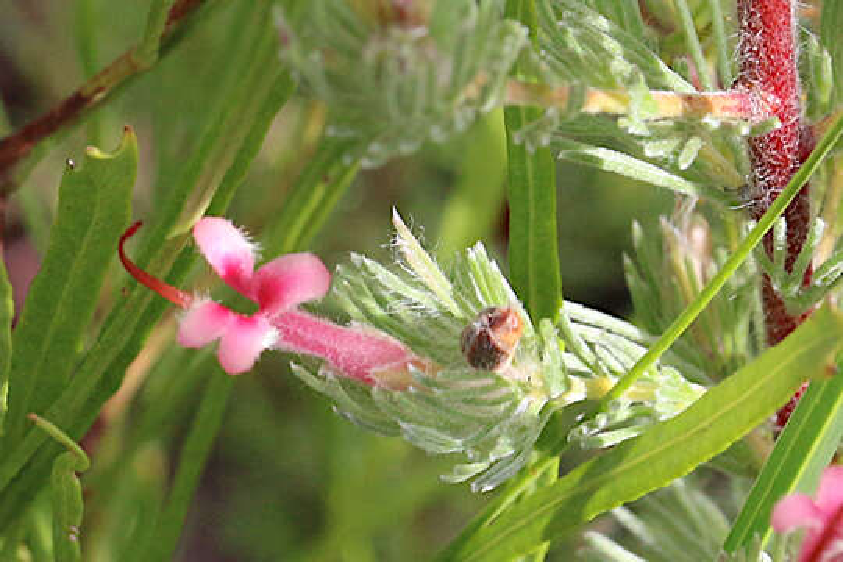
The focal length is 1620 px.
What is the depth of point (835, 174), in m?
0.107
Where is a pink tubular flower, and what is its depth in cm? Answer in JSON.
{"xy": [275, 311], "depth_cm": 9.7}
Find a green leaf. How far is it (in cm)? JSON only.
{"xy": [634, 169], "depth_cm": 10.1}
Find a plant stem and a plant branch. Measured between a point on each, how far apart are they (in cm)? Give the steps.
Plant stem: at (729, 263), depth: about 9.4 cm
Plant branch: at (662, 102), depth: about 9.4 cm
Gap across the image: about 1.0 cm
Depth gap = 9.4 - 9.4 = 0.0 cm
Distance = sqrt(gap across the image^2 + depth gap^2) = sqrt(1.0^2 + 0.0^2) = 1.0 cm
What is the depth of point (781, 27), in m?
0.103
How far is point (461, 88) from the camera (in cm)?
8.1
